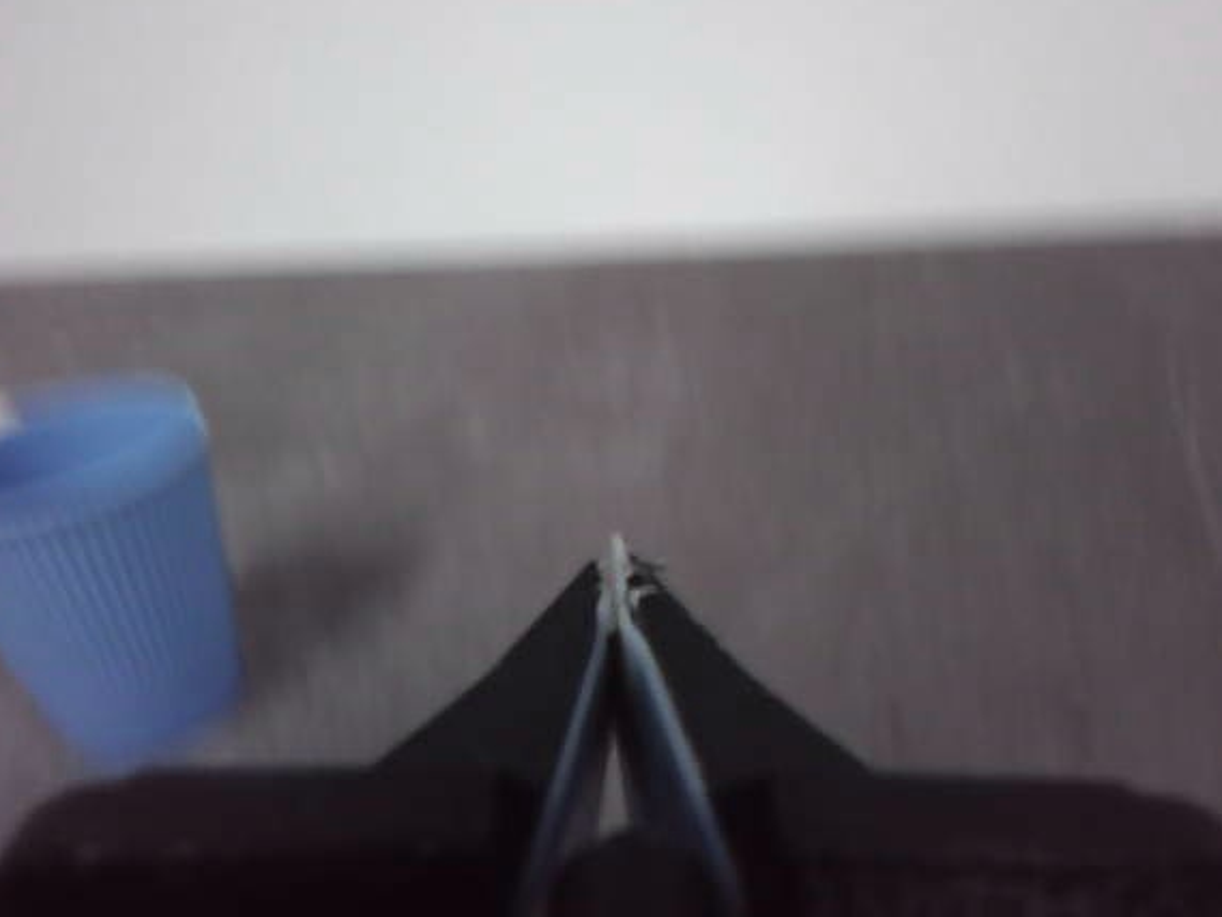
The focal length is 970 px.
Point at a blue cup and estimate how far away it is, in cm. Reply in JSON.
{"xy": [71, 525], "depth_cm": 25.2}
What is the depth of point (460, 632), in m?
0.361
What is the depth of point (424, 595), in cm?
38.4
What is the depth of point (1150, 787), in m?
0.271
